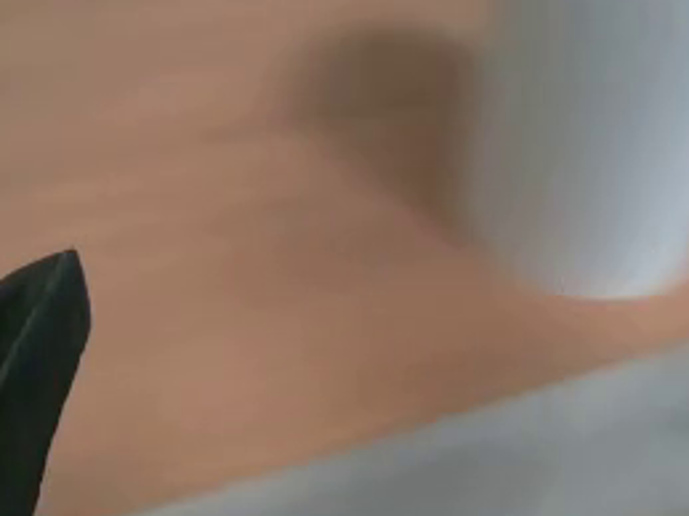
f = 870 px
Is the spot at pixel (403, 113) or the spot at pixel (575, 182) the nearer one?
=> The spot at pixel (575, 182) sits closer.
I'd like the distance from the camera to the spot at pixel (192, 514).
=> It's about 41.5cm away.
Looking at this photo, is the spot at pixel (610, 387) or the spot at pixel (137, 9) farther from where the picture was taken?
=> The spot at pixel (137, 9) is the more distant one.
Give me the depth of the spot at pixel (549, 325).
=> 48.9cm from the camera.
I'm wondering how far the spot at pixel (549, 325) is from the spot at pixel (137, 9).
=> That's roughly 43.6cm.
